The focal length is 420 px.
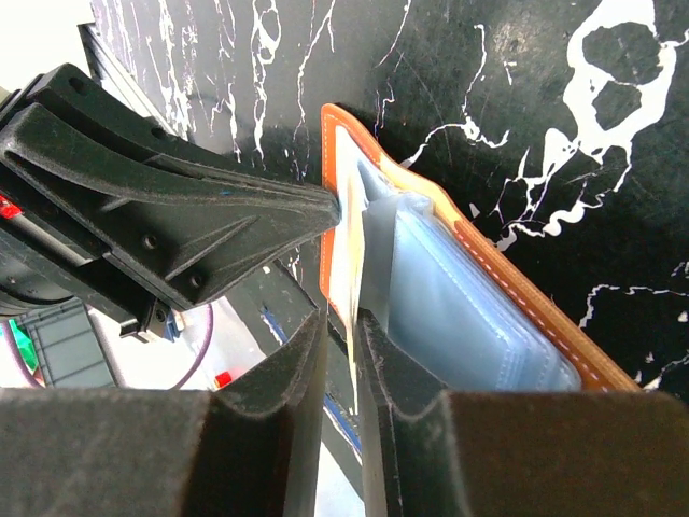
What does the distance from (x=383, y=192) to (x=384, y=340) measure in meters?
0.050

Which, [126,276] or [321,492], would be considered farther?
[321,492]

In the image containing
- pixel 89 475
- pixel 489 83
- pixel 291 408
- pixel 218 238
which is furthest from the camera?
pixel 218 238

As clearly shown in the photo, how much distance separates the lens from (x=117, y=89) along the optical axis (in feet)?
1.673

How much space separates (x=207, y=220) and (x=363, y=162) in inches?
2.84

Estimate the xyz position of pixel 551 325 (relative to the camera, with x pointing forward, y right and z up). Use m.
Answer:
(0.099, 0.049, -0.015)

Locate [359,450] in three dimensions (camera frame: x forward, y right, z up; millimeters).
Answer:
(285, 10, -127)

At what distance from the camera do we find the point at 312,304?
273 mm

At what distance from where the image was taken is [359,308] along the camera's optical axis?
14.4cm

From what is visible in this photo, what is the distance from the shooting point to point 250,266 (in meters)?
0.198

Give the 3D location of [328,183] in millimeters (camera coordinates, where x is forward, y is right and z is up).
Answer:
(193, -7, 36)

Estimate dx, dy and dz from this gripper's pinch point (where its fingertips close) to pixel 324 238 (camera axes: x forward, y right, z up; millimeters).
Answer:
(66, -9, 32)

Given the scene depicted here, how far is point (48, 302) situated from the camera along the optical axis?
0.190 meters

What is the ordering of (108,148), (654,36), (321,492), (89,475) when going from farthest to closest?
(321,492), (108,148), (654,36), (89,475)

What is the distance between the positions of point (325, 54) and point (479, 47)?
0.244 feet

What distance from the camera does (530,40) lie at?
104mm

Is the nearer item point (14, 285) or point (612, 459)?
point (612, 459)

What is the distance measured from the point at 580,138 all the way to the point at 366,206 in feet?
0.208

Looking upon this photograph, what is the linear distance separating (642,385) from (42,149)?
19.2cm

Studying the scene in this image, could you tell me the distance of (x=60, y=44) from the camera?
1.710 feet

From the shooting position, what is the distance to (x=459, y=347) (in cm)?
11.1

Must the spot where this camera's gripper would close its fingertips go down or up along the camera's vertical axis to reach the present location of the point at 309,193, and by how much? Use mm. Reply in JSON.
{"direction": "up", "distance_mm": 50}

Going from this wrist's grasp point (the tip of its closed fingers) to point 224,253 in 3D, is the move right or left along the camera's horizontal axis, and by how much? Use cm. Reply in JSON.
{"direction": "left", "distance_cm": 5.4}

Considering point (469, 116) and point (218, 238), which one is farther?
point (218, 238)

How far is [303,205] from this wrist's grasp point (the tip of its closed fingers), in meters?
0.056

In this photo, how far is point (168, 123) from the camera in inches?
14.97

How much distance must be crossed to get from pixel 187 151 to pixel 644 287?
165 millimetres
